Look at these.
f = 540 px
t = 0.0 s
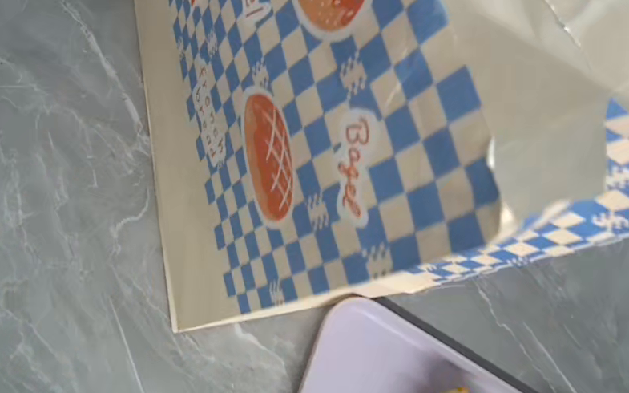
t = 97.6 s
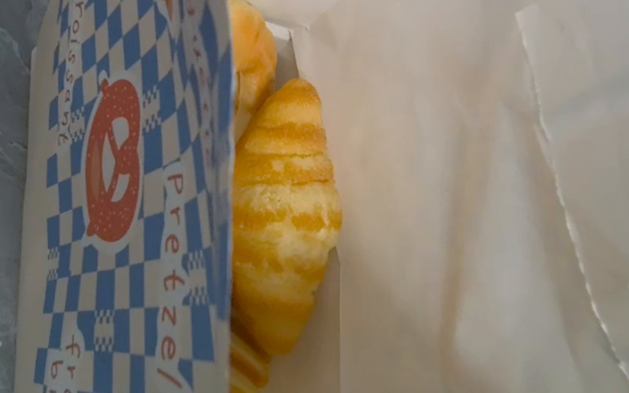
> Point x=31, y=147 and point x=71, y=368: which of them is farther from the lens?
Point x=31, y=147
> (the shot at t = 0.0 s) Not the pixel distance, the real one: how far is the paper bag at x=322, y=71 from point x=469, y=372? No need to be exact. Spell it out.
Thirty-five centimetres
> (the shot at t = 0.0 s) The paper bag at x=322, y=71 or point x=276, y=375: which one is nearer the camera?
The paper bag at x=322, y=71
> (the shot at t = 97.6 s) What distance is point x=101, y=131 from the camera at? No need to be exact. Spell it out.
Sixteen centimetres
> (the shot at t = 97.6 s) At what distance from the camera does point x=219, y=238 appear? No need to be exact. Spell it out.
Eight centimetres
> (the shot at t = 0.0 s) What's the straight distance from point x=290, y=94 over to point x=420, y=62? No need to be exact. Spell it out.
Seven centimetres
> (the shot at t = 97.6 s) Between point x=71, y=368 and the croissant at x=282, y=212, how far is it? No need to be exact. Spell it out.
Thirteen centimetres
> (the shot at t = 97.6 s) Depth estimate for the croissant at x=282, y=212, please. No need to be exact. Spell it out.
Twenty-eight centimetres
